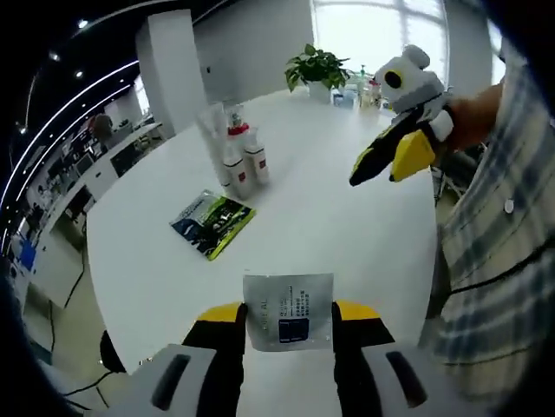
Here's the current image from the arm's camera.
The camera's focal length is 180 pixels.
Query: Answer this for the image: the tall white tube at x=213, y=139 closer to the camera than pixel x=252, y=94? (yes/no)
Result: Yes
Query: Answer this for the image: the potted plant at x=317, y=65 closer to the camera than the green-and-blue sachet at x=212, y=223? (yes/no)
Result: No
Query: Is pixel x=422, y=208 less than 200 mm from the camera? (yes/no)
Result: No
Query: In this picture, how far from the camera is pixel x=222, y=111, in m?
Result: It's 0.26 m away.
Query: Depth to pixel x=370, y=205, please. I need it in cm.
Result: About 31 cm from the camera.
